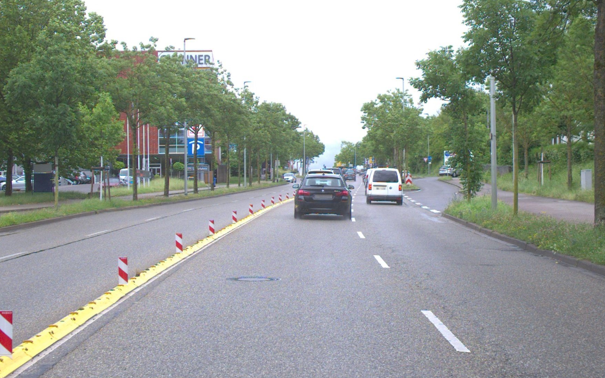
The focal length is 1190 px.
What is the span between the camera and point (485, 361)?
31.8ft

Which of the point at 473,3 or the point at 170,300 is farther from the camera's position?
the point at 473,3

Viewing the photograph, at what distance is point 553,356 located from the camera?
1002 centimetres

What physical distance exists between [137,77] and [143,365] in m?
61.0

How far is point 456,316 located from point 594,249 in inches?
342

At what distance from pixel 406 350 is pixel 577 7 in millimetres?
17615

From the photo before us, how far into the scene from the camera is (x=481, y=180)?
42.5 metres

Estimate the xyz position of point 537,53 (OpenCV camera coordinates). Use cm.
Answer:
(608, -348, 3077)

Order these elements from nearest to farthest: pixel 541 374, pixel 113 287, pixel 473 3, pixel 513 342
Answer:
pixel 541 374 < pixel 513 342 < pixel 113 287 < pixel 473 3

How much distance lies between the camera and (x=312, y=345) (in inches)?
407

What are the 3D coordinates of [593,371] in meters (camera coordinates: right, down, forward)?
(2.29, 1.42, 9.35)

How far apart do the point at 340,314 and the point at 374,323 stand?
1.03 meters

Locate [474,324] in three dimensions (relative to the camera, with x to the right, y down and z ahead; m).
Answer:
(1.75, 1.37, 12.07)

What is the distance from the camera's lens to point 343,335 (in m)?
11.1

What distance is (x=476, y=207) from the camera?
38031mm

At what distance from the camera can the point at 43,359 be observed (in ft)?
30.7

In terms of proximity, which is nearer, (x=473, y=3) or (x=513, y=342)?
(x=513, y=342)

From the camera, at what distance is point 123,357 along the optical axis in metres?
9.52

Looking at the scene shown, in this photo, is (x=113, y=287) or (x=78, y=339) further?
(x=113, y=287)

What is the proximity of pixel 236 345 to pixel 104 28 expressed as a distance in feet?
211

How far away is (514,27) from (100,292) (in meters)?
18.9

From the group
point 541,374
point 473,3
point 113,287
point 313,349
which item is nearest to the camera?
point 541,374

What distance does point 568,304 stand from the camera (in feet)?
46.1
